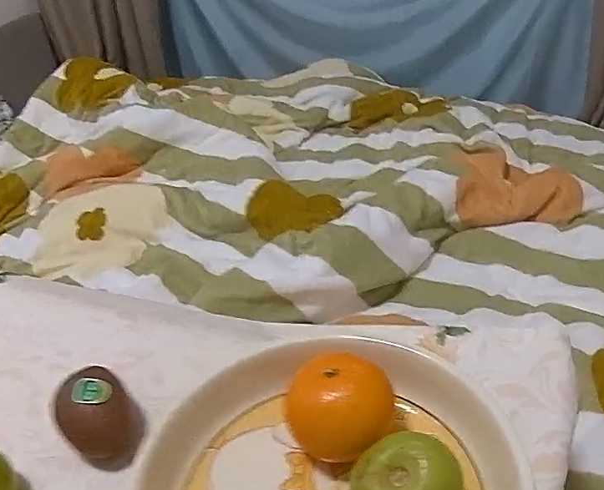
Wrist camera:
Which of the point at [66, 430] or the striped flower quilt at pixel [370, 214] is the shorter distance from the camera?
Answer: Looks like the point at [66, 430].
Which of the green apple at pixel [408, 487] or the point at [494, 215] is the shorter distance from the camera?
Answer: Looks like the green apple at pixel [408, 487].
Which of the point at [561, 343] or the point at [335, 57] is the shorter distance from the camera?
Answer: Looks like the point at [561, 343].
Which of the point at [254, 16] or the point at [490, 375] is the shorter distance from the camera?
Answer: Looks like the point at [490, 375].
